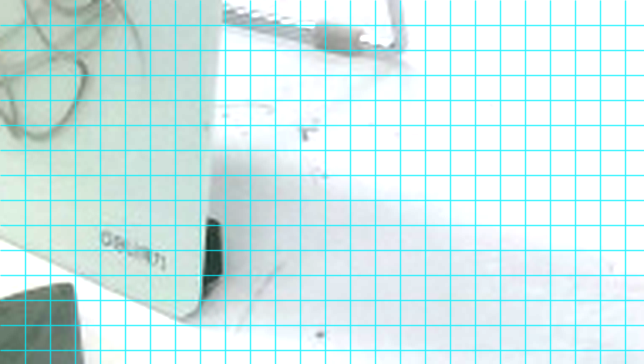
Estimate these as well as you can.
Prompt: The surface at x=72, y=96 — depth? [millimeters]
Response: 183 millimetres

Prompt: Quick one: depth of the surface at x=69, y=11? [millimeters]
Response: 179 millimetres

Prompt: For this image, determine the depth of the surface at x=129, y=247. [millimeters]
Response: 184 millimetres

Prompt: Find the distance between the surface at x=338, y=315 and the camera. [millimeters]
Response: 178 millimetres

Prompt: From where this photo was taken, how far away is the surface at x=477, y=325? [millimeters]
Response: 172 millimetres

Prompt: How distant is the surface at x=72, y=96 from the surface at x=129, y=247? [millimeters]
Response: 39 millimetres

